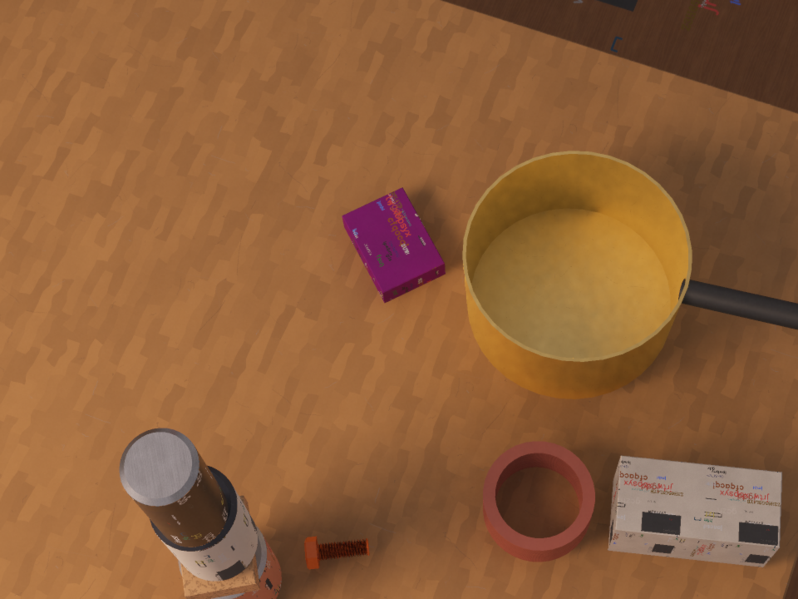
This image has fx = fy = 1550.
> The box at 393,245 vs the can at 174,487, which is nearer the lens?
the can
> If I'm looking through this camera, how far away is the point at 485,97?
5.1 ft
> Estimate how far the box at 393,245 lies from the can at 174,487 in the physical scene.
1.7 ft
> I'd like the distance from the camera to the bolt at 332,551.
4.5 ft
